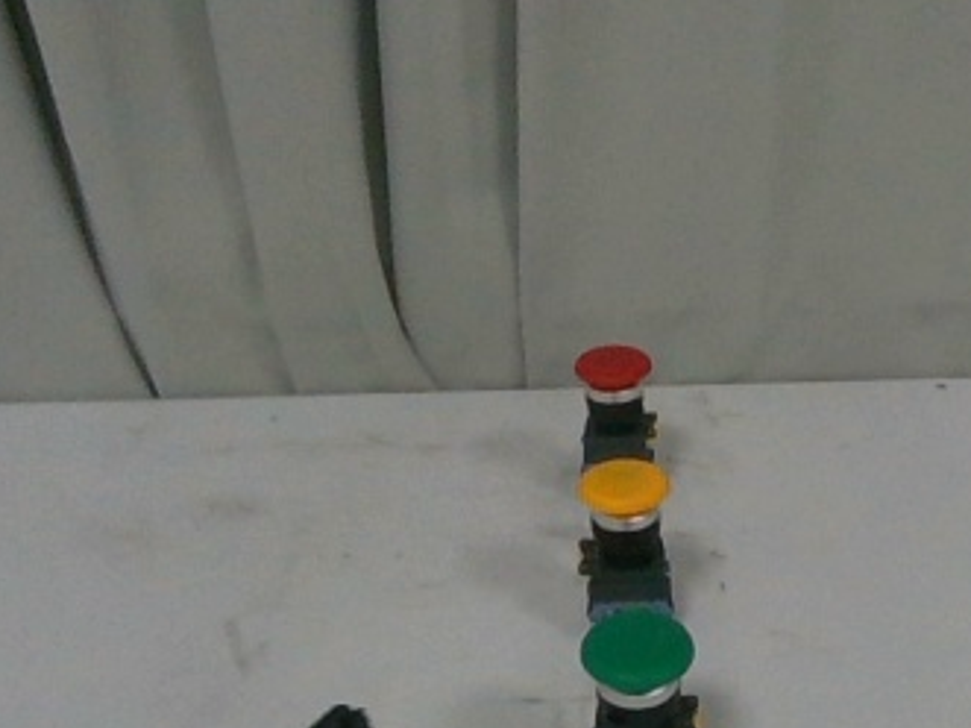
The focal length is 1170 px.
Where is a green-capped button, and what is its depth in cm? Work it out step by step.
Location: (635, 650)
Endpoints: (582, 651), (693, 651)
Size in pixels = 693 - 582 = 111 px
Actual size ≈ 3.7 cm
Distance from the camera = focal length · actual size / size in pixels = 1170 · 3.7 / 111 = 39.0 cm
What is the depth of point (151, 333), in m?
0.686
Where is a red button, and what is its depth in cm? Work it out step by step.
Location: (617, 365)
Endpoints: (576, 368), (649, 368)
Size in pixels = 649 - 576 = 73 px
Actual size ≈ 3.6 cm
Distance from the camera = focal length · actual size / size in pixels = 1170 · 3.6 / 73 = 57.7 cm
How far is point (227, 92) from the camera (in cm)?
59.1
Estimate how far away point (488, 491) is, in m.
0.622
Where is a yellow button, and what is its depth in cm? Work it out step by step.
Location: (623, 488)
Endpoints: (579, 488), (670, 488)
Size in pixels = 670 - 579 = 91 px
Actual size ≈ 3.8 cm
Distance from the camera = focal length · actual size / size in pixels = 1170 · 3.8 / 91 = 48.9 cm
